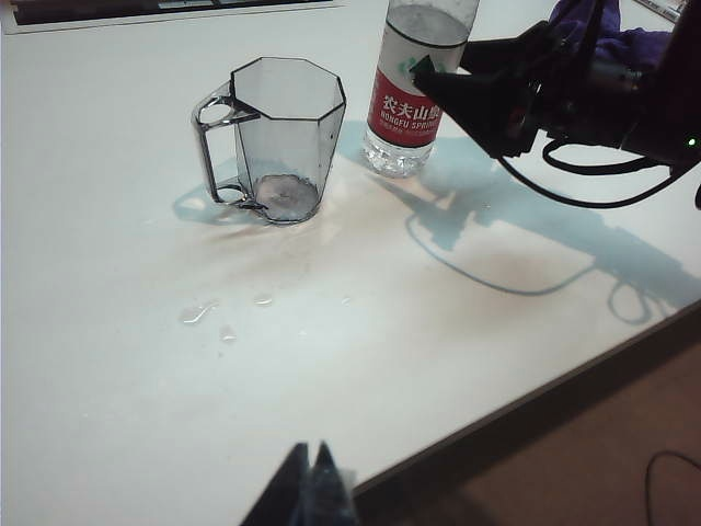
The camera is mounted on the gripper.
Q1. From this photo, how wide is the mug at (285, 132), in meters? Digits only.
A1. 0.100

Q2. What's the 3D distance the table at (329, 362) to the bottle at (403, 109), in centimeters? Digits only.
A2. 21.7

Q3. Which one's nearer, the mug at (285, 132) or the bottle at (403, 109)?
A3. mug

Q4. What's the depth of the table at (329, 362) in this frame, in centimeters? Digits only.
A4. 33.1

